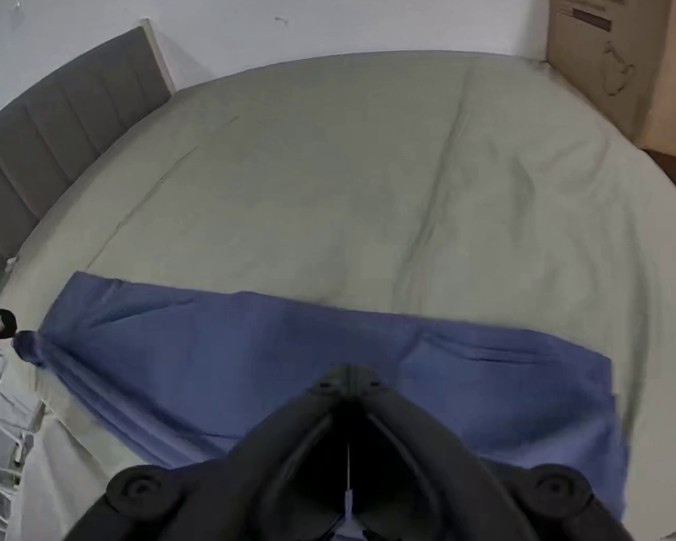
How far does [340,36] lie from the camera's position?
0.807 m

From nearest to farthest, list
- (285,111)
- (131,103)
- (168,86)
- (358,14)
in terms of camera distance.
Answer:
(285,111) → (358,14) → (131,103) → (168,86)

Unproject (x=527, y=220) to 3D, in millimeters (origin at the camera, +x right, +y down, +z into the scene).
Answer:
(212, -52, 286)

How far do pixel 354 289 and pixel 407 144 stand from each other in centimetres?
26.0

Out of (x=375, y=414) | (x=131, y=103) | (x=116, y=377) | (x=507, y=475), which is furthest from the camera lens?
(x=131, y=103)

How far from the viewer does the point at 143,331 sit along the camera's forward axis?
0.276m

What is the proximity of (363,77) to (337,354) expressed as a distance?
686 mm

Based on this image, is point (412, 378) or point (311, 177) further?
point (311, 177)

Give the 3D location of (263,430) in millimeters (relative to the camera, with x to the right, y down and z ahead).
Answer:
(-19, 42, 69)

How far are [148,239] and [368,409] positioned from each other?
1.394 ft

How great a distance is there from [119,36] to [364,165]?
1156mm

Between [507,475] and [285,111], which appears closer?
[507,475]

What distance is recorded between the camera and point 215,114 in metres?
0.656

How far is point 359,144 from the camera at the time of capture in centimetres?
43.0

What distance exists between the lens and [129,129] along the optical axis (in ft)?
2.718

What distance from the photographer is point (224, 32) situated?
0.828 m

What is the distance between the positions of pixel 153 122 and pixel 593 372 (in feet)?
3.812

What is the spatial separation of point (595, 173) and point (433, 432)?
46.9cm

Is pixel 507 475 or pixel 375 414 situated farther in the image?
pixel 375 414

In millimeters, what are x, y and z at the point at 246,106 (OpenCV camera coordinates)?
(-229, -399, 636)

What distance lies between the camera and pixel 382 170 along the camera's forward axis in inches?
14.95

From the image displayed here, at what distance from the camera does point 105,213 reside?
46.6cm

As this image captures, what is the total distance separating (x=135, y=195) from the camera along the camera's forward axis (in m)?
0.478
